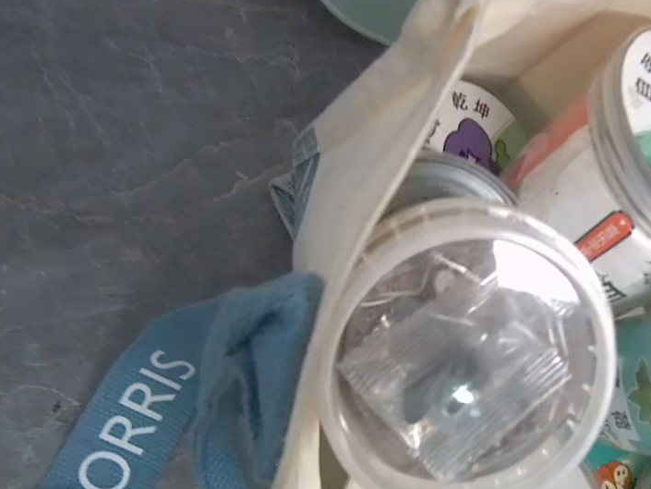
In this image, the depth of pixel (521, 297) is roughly 0.132 m.
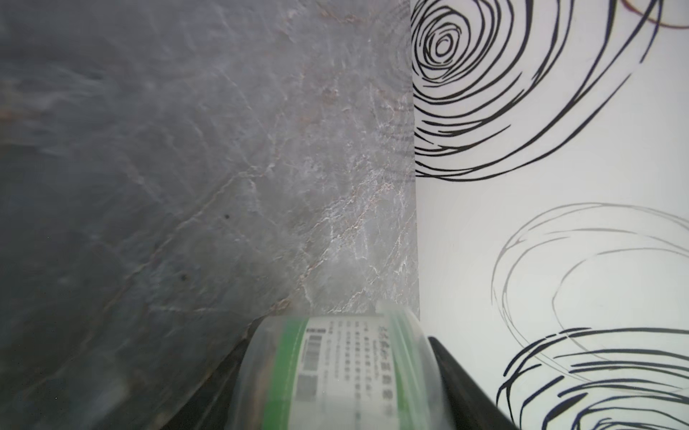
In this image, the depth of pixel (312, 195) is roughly 0.140 m.
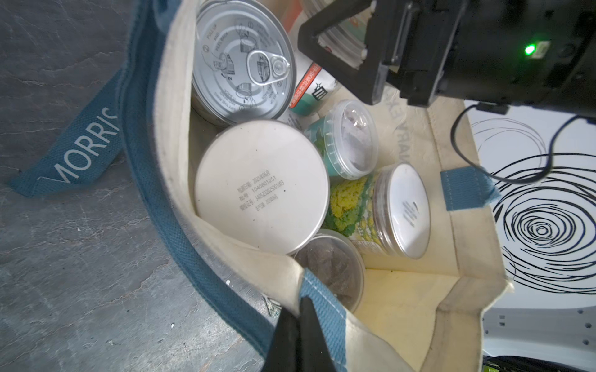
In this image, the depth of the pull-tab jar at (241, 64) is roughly 0.144 m.
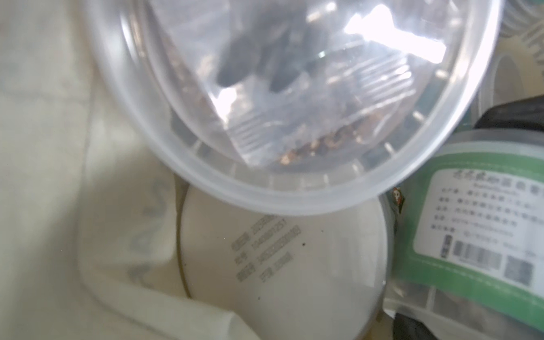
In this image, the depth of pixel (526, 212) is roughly 0.070 m.
